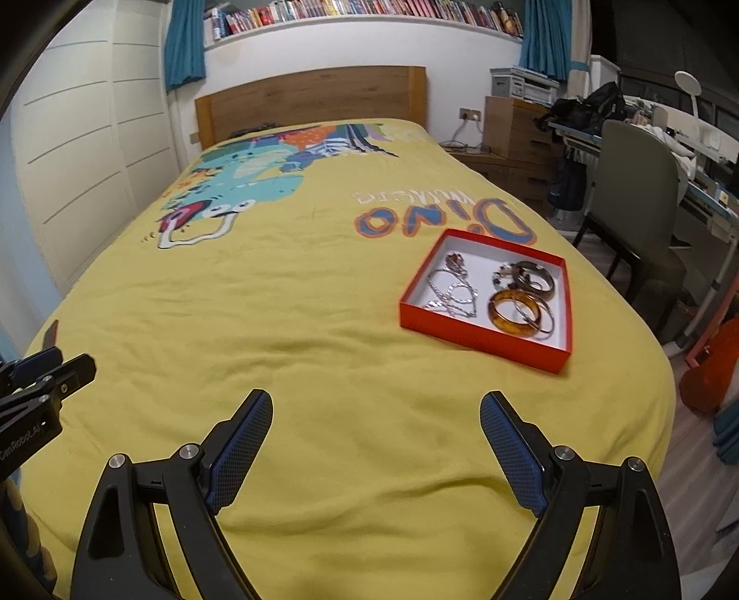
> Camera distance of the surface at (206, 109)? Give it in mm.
I'd estimate 1300 mm.
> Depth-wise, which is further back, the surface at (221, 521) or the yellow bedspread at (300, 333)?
The yellow bedspread at (300, 333) is the more distant one.
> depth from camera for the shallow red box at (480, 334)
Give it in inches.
Close to 11.4 in.
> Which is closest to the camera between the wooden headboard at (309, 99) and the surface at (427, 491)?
It's the surface at (427, 491).
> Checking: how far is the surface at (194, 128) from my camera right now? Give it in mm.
The depth is 1423 mm.
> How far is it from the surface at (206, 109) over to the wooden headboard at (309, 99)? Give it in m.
Looks like 0.742 m.
